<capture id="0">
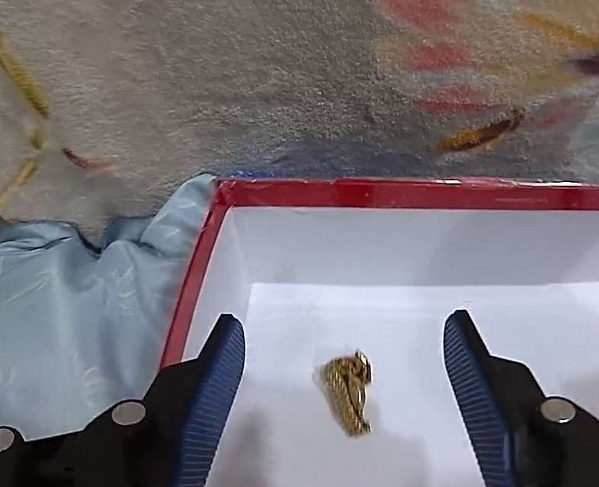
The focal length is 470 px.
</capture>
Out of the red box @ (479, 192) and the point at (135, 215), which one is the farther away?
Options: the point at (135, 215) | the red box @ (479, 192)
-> the point at (135, 215)
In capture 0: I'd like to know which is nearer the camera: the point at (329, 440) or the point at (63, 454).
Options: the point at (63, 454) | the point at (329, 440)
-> the point at (63, 454)
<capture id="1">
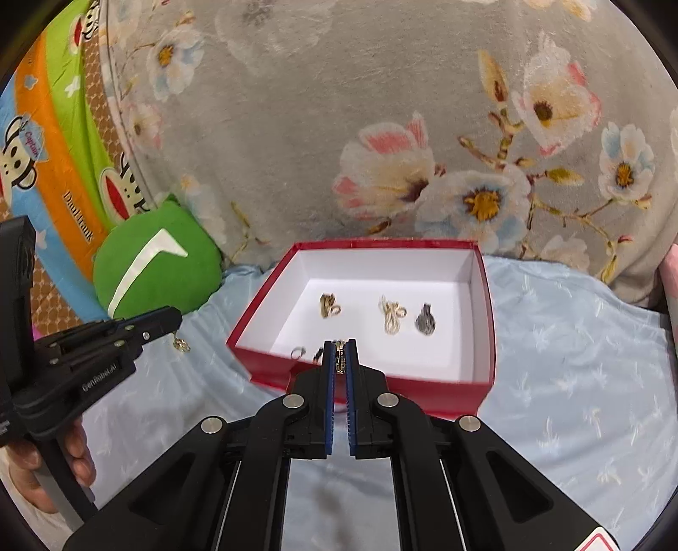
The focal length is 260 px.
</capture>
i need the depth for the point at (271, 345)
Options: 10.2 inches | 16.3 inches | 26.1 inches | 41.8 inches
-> 16.3 inches
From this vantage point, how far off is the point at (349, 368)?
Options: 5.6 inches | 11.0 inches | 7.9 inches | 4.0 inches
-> 4.0 inches
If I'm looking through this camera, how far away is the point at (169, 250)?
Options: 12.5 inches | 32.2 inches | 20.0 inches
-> 20.0 inches
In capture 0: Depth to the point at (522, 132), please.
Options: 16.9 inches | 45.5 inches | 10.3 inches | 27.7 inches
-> 10.3 inches
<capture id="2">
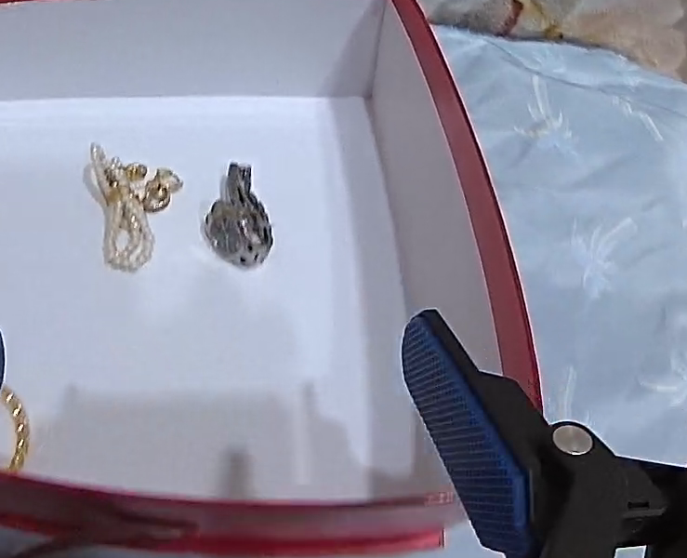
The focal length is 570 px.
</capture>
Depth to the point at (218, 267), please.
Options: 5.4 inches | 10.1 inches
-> 10.1 inches
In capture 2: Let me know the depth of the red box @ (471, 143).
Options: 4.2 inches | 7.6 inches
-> 7.6 inches
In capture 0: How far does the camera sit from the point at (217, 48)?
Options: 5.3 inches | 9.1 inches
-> 9.1 inches
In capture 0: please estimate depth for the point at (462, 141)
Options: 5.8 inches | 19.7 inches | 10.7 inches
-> 10.7 inches
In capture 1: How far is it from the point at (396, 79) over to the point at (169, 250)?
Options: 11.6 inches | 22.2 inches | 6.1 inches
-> 22.2 inches
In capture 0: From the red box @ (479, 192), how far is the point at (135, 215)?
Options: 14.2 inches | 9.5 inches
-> 9.5 inches
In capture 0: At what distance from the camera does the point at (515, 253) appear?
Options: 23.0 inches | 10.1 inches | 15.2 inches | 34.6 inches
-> 10.1 inches
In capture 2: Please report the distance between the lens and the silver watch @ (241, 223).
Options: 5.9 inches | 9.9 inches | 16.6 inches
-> 9.9 inches
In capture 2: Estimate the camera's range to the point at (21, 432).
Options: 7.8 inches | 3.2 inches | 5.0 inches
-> 7.8 inches
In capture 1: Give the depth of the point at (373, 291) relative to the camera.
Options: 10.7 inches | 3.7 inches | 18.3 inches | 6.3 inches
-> 18.3 inches
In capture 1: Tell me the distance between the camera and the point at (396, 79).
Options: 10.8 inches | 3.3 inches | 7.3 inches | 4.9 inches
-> 10.8 inches
